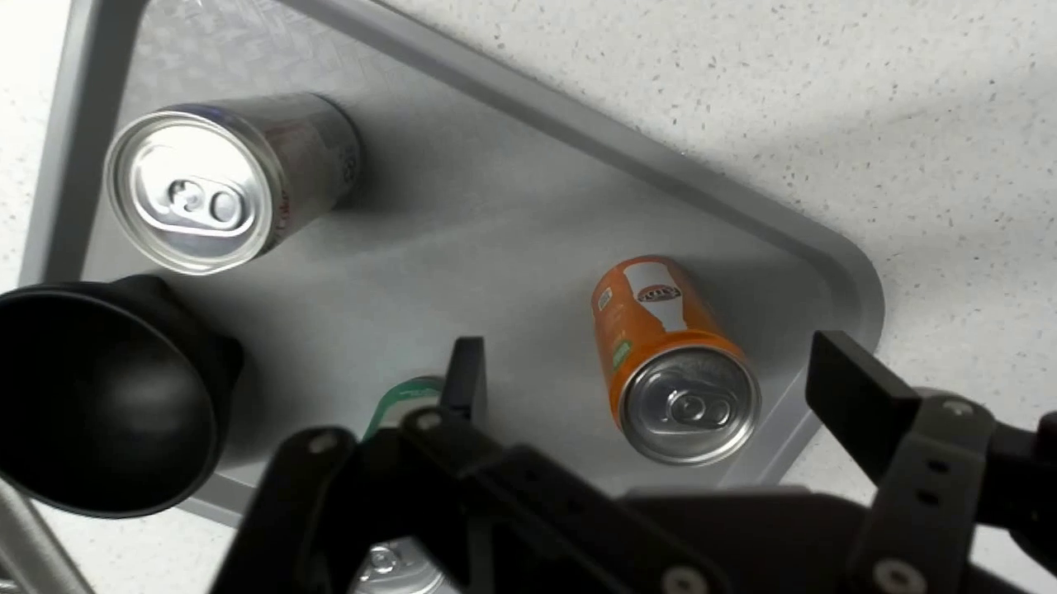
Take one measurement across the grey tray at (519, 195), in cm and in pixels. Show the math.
Real size ≈ 42.1 cm
Edge pixels: (24, 261), (869, 261)
Size in the image = 869 - 24 = 845 px
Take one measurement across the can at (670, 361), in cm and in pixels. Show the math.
Real size ≈ 5.1 cm
Edge pixels: (610, 404), (719, 327)
Size in the image = √((719 - 610)² + (404 - 327)²) = 133 px
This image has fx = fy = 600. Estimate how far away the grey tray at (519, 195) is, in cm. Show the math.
Depth = focal length · real size / size in the image = 600 · 42.1 / 845 = 29.9 cm
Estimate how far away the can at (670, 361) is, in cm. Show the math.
Depth = focal length · real size / size in the image = 600 · 5.1 / 133 = 23.0 cm
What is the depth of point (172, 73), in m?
0.28
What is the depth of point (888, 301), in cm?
32.7
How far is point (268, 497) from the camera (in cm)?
9.1
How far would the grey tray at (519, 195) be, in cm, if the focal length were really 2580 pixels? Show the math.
Depth = focal length · real size / size in the image = 2580 · 42.1 / 845 = 128.5 cm
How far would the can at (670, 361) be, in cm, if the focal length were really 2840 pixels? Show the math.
Depth = focal length · real size / size in the image = 2840 · 5.1 / 133 = 108.9 cm
